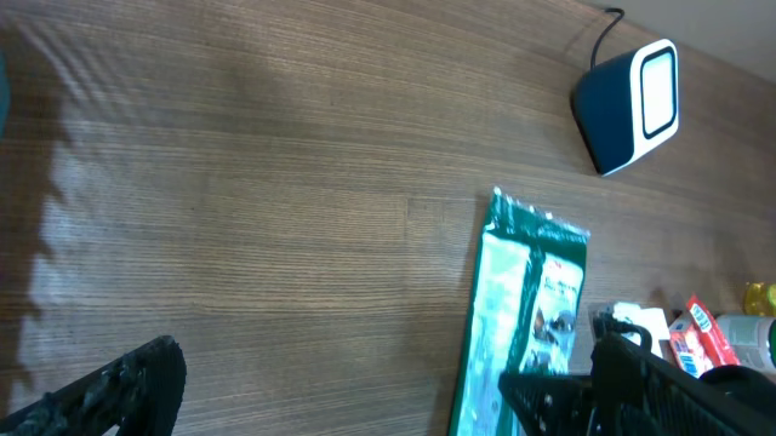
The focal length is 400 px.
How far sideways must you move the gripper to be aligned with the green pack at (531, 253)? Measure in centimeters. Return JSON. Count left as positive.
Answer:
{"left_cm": -14}
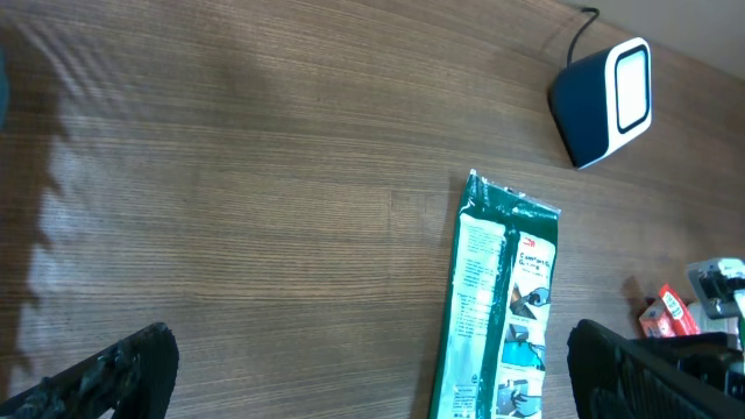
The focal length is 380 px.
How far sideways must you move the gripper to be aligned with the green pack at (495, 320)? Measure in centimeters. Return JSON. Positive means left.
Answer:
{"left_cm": -12}
